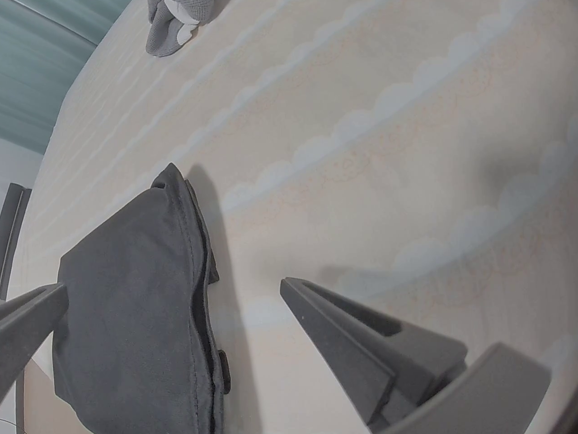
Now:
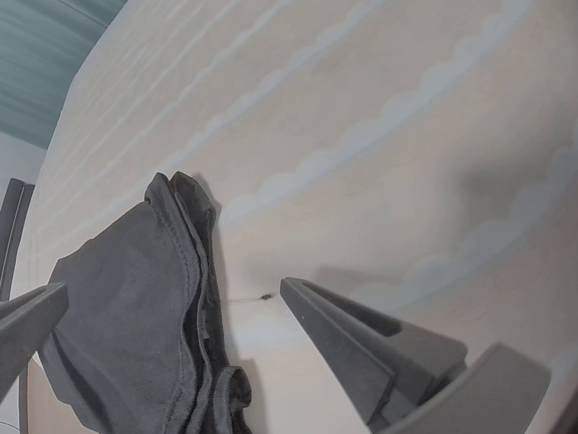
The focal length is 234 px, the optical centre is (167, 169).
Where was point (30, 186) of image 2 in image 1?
[28, 190]
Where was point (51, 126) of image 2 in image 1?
[48, 133]
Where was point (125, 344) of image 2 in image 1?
[64, 329]
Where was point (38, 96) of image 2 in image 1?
[34, 106]
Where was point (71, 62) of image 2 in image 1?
[64, 76]
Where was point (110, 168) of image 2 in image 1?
[73, 206]
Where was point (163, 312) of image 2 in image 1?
[78, 312]
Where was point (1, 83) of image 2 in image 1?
out of view
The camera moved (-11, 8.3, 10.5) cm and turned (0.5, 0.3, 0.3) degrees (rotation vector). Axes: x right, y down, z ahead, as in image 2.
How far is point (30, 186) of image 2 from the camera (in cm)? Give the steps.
In image 1: (28, 190)
Lens distortion: too large to triangulate
Depth by eye ~ 224.2 cm
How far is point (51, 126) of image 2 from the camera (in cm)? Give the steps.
In image 1: (48, 133)
Lens distortion: too large to triangulate
Depth by eye ~ 219.2 cm
